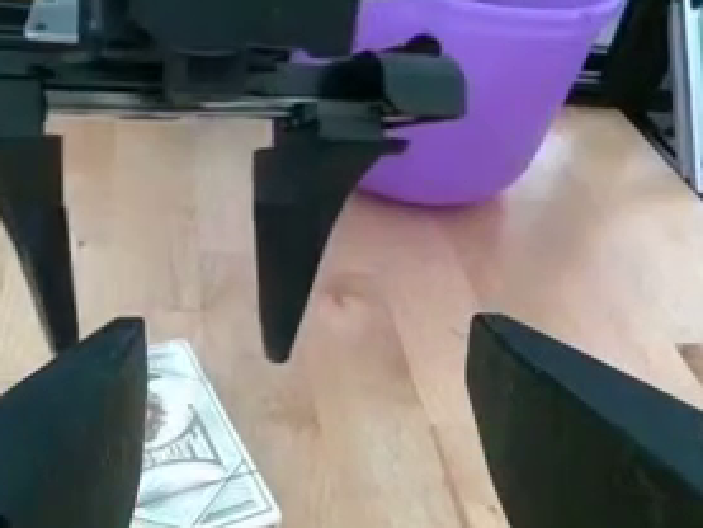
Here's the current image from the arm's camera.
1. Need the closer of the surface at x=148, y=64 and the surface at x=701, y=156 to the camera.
The surface at x=148, y=64.
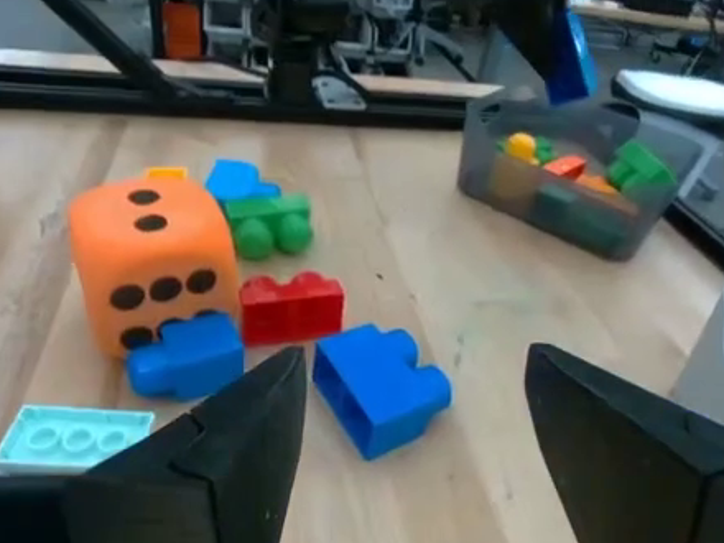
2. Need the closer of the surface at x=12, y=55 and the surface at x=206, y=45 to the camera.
The surface at x=12, y=55.
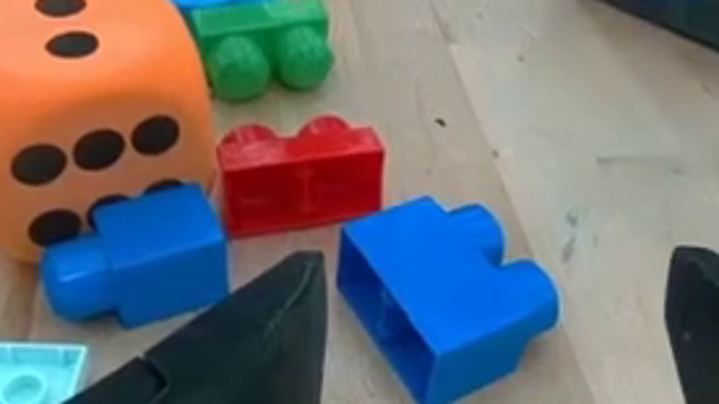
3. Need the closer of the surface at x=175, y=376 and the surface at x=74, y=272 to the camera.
The surface at x=175, y=376.
